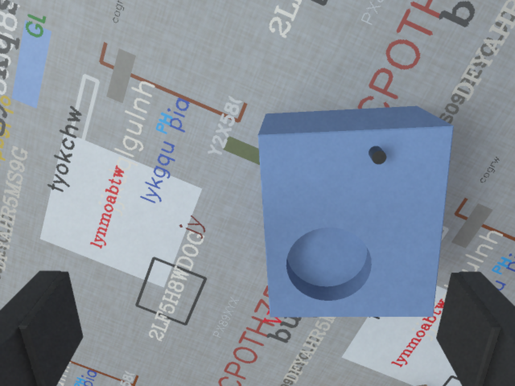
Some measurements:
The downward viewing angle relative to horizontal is 68 deg.
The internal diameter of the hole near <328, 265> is 0.035m.
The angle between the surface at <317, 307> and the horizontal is 0 deg.
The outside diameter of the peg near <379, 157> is 0.005m.
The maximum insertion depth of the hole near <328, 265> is 0.011m.
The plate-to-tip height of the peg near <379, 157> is 0.007m.
